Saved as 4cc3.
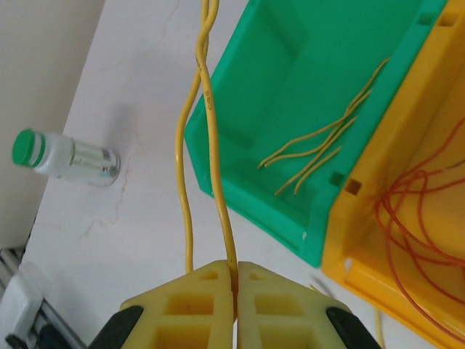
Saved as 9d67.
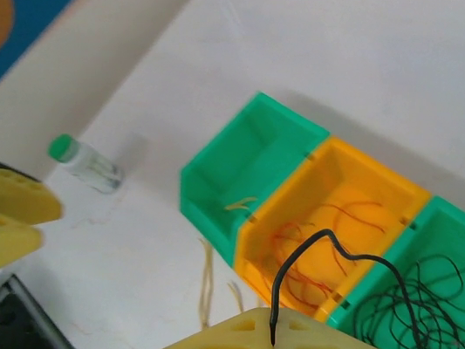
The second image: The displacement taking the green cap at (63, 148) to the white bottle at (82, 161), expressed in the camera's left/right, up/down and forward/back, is 1.9 cm right, 1.7 cm down and 1.5 cm forward.
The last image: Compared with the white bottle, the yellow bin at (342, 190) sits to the right in the photo.
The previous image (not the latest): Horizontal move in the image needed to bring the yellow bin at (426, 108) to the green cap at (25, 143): left.
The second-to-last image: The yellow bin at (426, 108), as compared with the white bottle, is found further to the right in the image.
